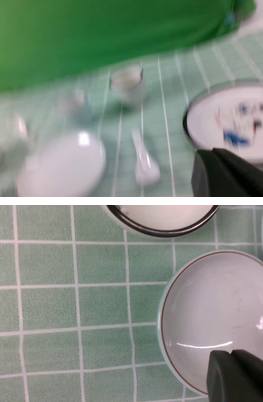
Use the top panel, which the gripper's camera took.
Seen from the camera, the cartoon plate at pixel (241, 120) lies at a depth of 16 inches.
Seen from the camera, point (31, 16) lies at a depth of 26 inches.
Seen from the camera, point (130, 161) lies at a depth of 17 inches.
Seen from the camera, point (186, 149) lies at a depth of 16 inches.
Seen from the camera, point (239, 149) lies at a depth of 15 inches.
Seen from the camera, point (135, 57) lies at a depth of 28 inches.
